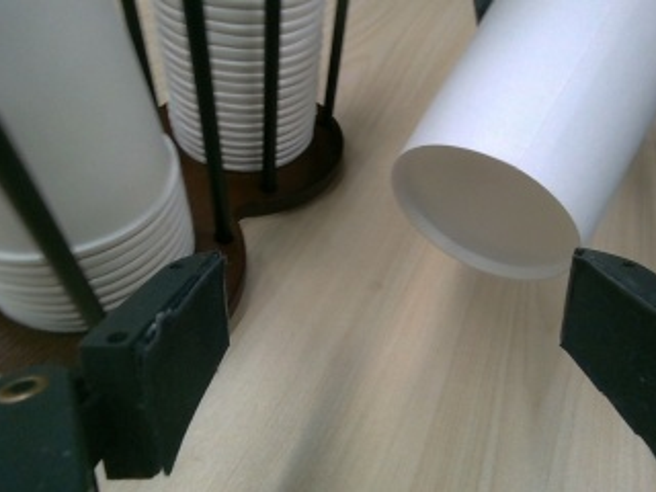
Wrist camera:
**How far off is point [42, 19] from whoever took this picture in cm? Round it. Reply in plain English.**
The distance from the camera to point [42, 19] is 10cm.

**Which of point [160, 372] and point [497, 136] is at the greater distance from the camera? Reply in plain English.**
From the camera's viewpoint, the farther of point [160, 372] and point [497, 136] is point [497, 136].

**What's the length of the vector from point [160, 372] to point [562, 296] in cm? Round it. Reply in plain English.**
The Euclidean distance from point [160, 372] to point [562, 296] measures 20cm.

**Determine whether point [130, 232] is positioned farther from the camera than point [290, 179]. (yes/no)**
No.

